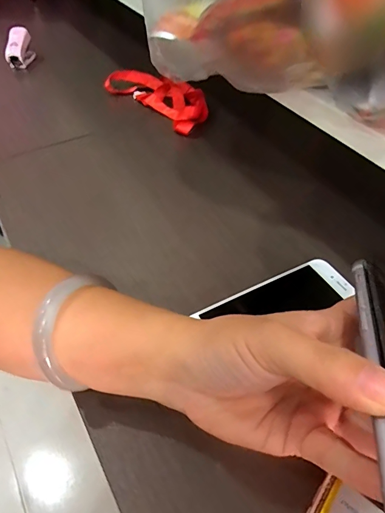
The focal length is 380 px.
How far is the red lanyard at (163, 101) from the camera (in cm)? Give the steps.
Endpoints: (117, 70), (205, 121)
Physical size ≈ 13.1 cm
Size in the image = √((205 − 117)² + (121 − 70)²) = 102 px
Depth = focal length × physical size ÷ size in the image = 380 × 13.1 ÷ 102 = 48.8 cm
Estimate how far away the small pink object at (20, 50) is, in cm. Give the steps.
Endpoints: (20, 26), (20, 69)
Physical size ≈ 6.6 cm
Size in the image = 69 − 26 = 43 px
Depth = focal length × physical size ÷ size in the image = 380 × 6.6 ÷ 43 = 58.3 cm
